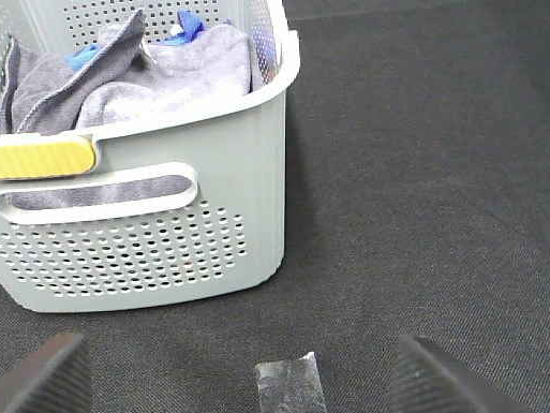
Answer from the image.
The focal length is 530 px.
Query: Which of the grey basket at 138,246 and the towel at 158,97 is closer to the fingertips of the robot arm?
Result: closer: the grey basket
